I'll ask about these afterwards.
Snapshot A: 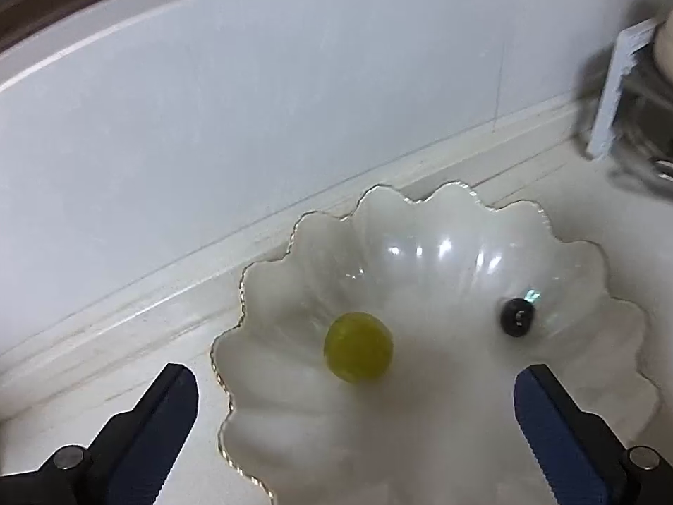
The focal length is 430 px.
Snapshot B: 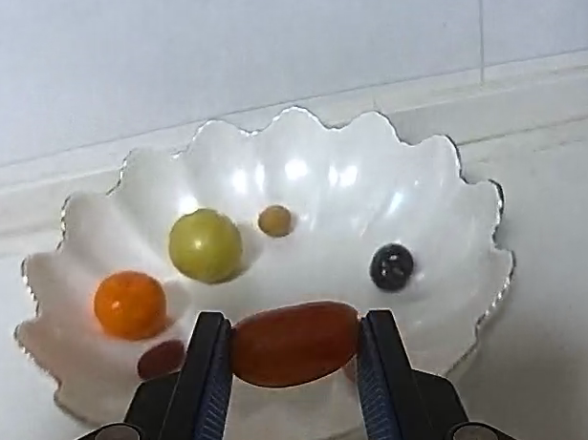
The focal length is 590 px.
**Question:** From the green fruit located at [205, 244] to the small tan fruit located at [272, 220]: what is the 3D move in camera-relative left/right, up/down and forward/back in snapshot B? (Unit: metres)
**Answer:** 0.04 m right / 0.01 m up / 0.05 m forward

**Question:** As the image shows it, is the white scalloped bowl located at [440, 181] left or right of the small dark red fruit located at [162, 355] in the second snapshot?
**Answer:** right

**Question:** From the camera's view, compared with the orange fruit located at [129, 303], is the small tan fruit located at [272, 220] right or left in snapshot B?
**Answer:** right

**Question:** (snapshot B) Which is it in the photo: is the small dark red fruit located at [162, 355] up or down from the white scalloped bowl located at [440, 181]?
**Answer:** down

